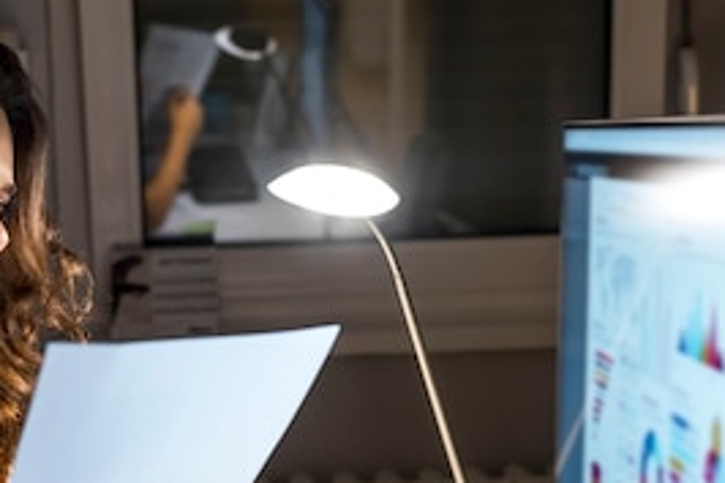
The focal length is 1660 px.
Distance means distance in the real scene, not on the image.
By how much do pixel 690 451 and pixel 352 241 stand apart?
167 centimetres

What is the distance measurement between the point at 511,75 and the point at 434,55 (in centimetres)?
13

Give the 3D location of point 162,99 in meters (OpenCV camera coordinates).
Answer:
(-0.32, -0.23, 2.66)

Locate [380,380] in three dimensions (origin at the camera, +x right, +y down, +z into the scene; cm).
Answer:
(3, 23, 269)

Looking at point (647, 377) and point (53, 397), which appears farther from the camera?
point (647, 377)

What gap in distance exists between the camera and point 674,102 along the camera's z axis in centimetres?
272

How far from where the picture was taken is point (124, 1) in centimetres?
260

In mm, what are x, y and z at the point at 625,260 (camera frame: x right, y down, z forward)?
(186, 14, 1196)

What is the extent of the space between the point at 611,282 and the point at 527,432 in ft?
4.99

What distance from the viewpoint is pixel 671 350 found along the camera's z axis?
3.49 feet

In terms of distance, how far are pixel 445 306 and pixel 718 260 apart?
5.64ft

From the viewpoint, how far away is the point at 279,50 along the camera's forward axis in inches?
105

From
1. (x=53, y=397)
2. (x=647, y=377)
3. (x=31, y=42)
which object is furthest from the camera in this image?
(x=31, y=42)

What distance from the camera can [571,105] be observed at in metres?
2.74

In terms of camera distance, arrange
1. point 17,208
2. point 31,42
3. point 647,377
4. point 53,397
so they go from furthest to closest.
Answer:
point 31,42 > point 17,208 > point 647,377 > point 53,397

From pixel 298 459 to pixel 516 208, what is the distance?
1.78 feet

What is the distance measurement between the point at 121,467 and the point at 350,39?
1711 mm

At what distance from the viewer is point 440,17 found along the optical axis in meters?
2.69

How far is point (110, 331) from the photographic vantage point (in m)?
2.62

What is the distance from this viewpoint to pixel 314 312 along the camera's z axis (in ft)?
8.69

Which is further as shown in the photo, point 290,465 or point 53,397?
point 290,465

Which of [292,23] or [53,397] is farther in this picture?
[292,23]

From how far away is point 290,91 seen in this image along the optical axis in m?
2.68
